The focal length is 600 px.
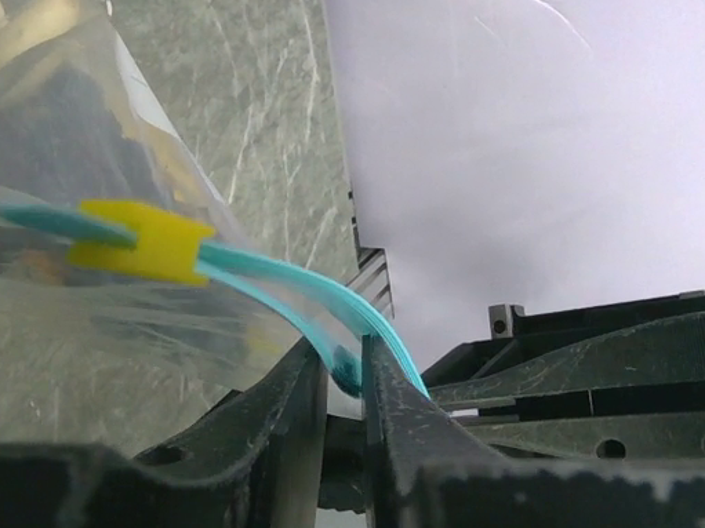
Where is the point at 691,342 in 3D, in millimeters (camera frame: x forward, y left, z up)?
(197, -115, -27)

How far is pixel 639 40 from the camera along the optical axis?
514 millimetres

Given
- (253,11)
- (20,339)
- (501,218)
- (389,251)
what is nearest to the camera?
(20,339)

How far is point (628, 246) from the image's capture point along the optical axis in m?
0.587

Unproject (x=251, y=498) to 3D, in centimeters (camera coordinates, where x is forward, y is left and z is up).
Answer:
(6.3, 1.1, -2.5)

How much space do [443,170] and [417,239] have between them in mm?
90

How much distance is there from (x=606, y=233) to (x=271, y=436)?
0.577 meters

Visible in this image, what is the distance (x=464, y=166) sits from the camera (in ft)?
2.068

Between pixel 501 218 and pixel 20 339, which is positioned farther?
pixel 501 218

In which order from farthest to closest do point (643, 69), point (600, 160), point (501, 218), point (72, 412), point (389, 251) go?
1. point (389, 251)
2. point (501, 218)
3. point (600, 160)
4. point (643, 69)
5. point (72, 412)

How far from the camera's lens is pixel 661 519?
0.103 feet

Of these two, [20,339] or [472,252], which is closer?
[20,339]

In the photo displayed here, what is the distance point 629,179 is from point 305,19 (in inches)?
13.36

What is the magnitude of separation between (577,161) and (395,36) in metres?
0.222

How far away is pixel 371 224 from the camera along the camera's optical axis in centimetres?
70.8

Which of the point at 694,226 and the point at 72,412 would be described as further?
the point at 694,226

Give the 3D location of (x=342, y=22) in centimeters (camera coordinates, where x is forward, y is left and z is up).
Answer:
(62.0, 0.9, 25.0)

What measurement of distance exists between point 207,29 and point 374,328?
0.355 meters

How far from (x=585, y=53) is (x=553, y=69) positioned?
31 millimetres

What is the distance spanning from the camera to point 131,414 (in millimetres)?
381

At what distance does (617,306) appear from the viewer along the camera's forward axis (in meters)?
0.228

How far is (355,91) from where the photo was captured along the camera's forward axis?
2.123 ft

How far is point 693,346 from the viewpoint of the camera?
19.6cm
